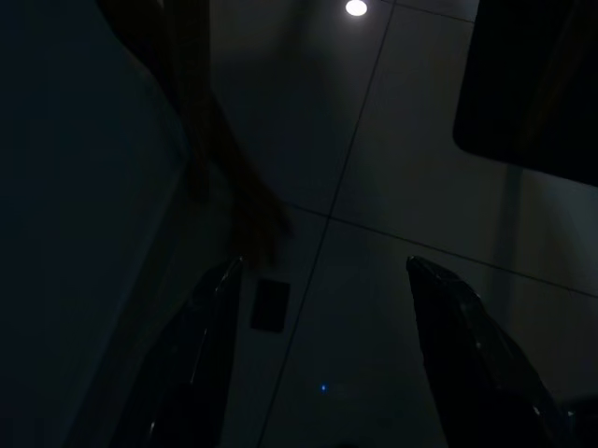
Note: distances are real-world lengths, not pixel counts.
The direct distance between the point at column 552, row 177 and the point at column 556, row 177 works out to 0.8 cm.
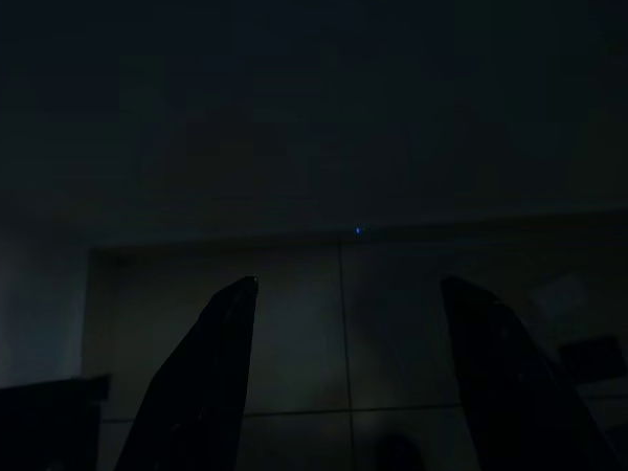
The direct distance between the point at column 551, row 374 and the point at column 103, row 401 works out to 75.0 cm.
